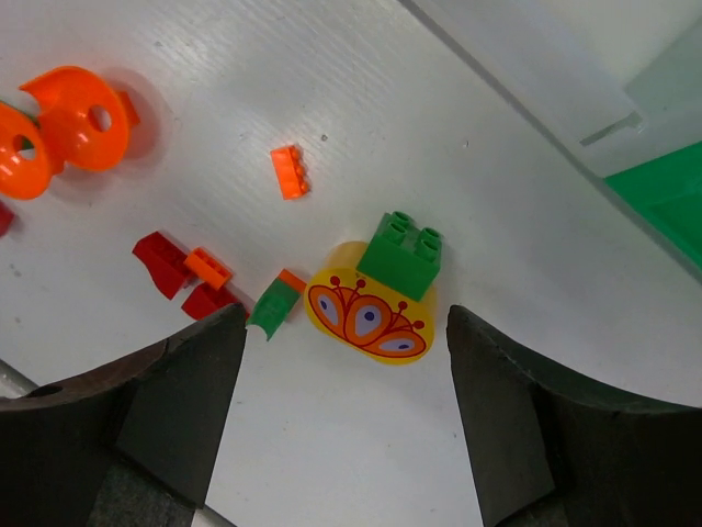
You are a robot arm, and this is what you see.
Is the green brick at (x=400, y=258) within 3cm of the gripper fingertips along a straight line?
Options: Yes | No
-> No
quick one: does the small orange brick at (x=201, y=262) move right or left to get to the green brick at (x=400, y=258)?
Options: right | left
-> right
